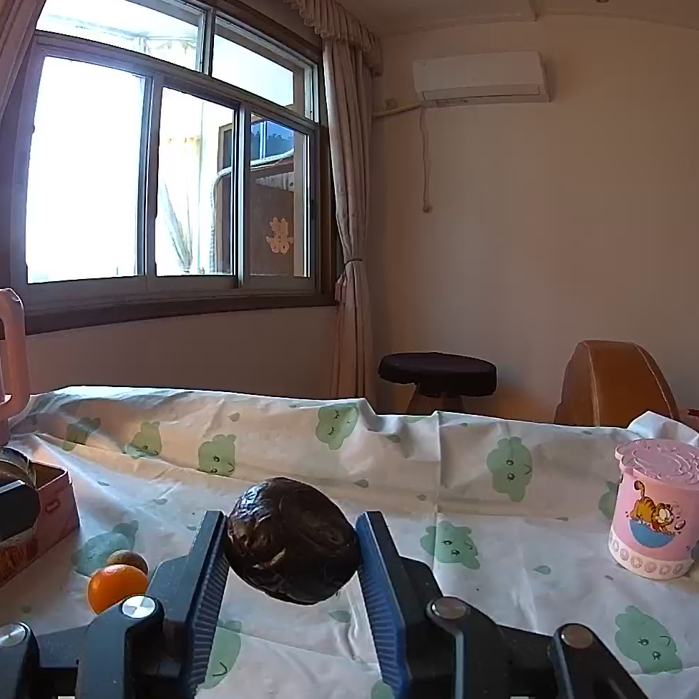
Operator: What's the minimum gripper opening that fits around the dark wrinkled fruit located at (290, 544)? (Unit: mm) Reply in plain English.
Robot: The span of the dark wrinkled fruit located at (290, 544) from edge to edge is 36 mm.
